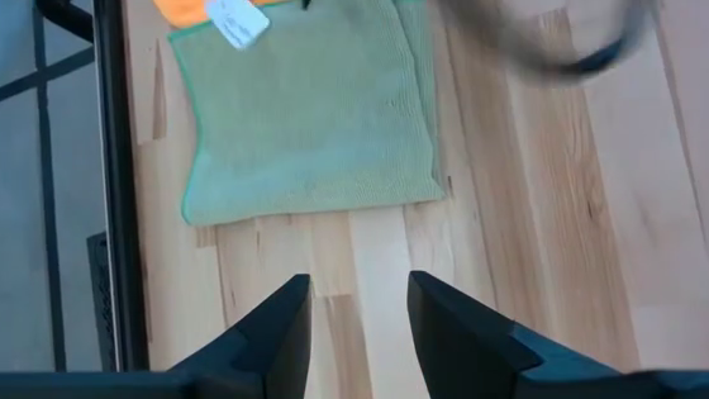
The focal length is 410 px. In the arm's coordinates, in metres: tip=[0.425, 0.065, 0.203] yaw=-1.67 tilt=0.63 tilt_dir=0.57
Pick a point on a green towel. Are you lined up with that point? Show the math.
Green towel: pixel (309, 114)
Going straight down, the gripper lands at: (452, 280)
Gap right in the image ≈ -0.110 m
Gap up in the image ≈ 0.139 m
Image right, in the arm's axes = (cos(yaw), sin(yaw)) = (cos(-1.67), sin(-1.67)) = (-0.099, -0.995)
Image up, in the arm's axes = (-sin(yaw), cos(yaw)) = (0.995, -0.099)
Move = gap right * image right + gap up * image up = -0.110 * (-0.099, -0.995) + 0.139 * (0.995, -0.099) = (0.149, 0.096) m
New position = tip + move = (0.425, 0.065) + (0.149, 0.096) = (0.574, 0.161) m
Distance to move = sqrt(0.149^2 + 0.096^2) = 0.177 m
Lined up (within 0.02 m)? 0.177 >= 0.02, so no
